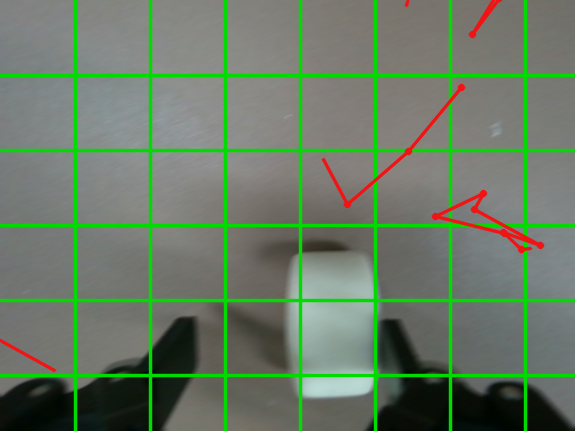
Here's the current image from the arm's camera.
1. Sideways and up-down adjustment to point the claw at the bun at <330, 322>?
right 0.7in, up 0.8in
